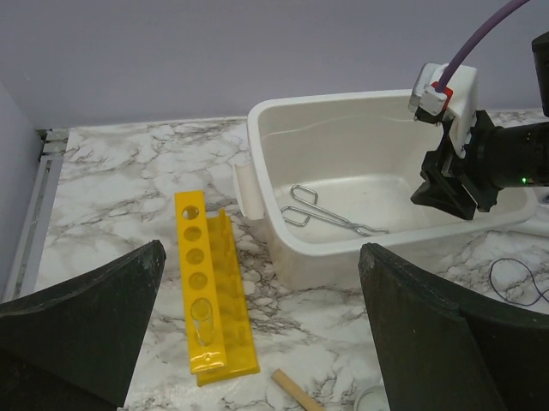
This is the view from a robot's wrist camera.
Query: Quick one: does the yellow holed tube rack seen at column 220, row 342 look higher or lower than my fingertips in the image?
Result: lower
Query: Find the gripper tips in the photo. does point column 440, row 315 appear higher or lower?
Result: lower
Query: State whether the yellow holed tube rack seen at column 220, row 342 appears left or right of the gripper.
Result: left
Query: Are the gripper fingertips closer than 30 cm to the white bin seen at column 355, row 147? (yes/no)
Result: no
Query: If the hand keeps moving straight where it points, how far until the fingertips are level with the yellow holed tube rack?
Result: 4.0 cm
